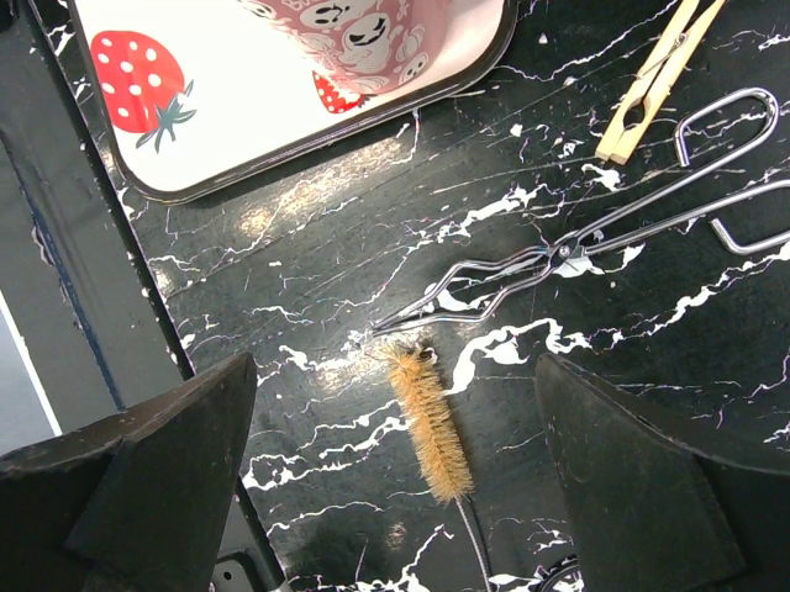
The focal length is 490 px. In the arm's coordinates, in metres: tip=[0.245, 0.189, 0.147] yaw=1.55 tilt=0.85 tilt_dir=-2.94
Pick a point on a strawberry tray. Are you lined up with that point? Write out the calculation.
Strawberry tray: pixel (240, 105)
Spot straight below the gripper: (451, 324)
Offset right in the picture ≈ -0.132 m
Offset up in the picture ≈ 0.135 m
Picture right, in the arm's axes = (cos(yaw), sin(yaw)) = (cos(1.55), sin(1.55)) = (0.021, 1.000)
Picture up, in the arm's axes = (-sin(yaw), cos(yaw)) = (-1.000, 0.021)
Move = offset right × picture right + offset up × picture up = -0.132 × (0.021, 1.000) + 0.135 × (-1.000, 0.021) = (-0.138, -0.129) m
Goal = tip + move = (0.245, 0.189) + (-0.138, -0.129) = (0.107, 0.060) m
Length of the move = √((-0.138)² + (-0.129)²) = 0.189 m
Lined up (within 0.02 m)? 0.189 ≥ 0.02, so no
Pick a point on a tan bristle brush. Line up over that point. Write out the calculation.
Tan bristle brush: pixel (415, 381)
Spot straight below the gripper: (451, 324)
Offset right in the picture ≈ -0.019 m
Offset up in the picture ≈ -0.032 m
Picture right, in the arm's axes = (cos(yaw), sin(yaw)) = (cos(1.55), sin(1.55)) = (0.021, 1.000)
Picture up, in the arm's axes = (-sin(yaw), cos(yaw)) = (-1.000, 0.021)
Move = offset right × picture right + offset up × picture up = -0.019 × (0.021, 1.000) + (-0.032) × (-1.000, 0.021) = (0.032, -0.020) m
Goal = tip + move = (0.245, 0.189) + (0.032, -0.020) = (0.277, 0.169) m
Length of the move = √(0.032² + (-0.020)²) = 0.038 m
Lined up before the move (within 0.02 m)? 0.038 ≥ 0.02, so no
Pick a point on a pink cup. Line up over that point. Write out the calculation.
Pink cup: pixel (372, 46)
Spot straight below the gripper: (451, 324)
Offset right in the picture ≈ -0.027 m
Offset up in the picture ≈ 0.131 m
Picture right, in the arm's axes = (cos(yaw), sin(yaw)) = (cos(1.55), sin(1.55)) = (0.021, 1.000)
Picture up, in the arm's axes = (-sin(yaw), cos(yaw)) = (-1.000, 0.021)
Move = offset right × picture right + offset up × picture up = -0.027 × (0.021, 1.000) + 0.131 × (-1.000, 0.021) = (-0.132, -0.024) m
Goal = tip + move = (0.245, 0.189) + (-0.132, -0.024) = (0.113, 0.165) m
Length of the move = √((-0.132)² + (-0.024)²) = 0.134 m
Lined up before the move (within 0.02 m)? 0.134 ≥ 0.02, so no
